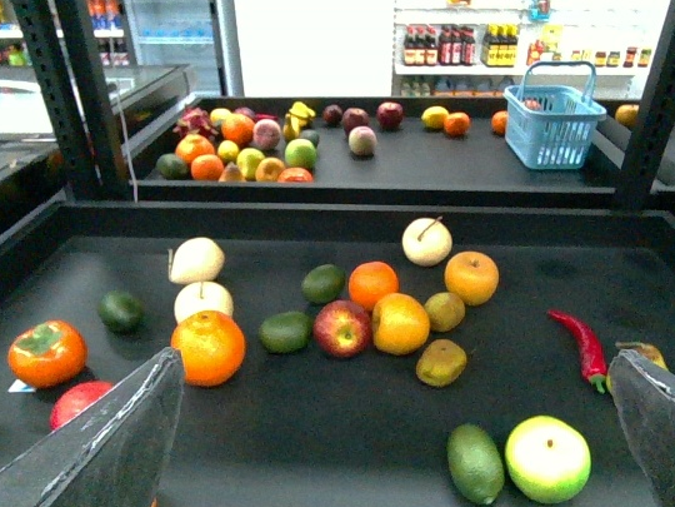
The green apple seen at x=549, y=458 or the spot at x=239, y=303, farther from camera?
The spot at x=239, y=303 is more distant.

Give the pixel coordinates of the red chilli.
x=590, y=348

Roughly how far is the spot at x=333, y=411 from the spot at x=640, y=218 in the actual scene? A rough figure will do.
Around 0.72 metres, point to point.

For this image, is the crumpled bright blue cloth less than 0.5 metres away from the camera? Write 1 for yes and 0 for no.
I can't spot any crumpled bright blue cloth.

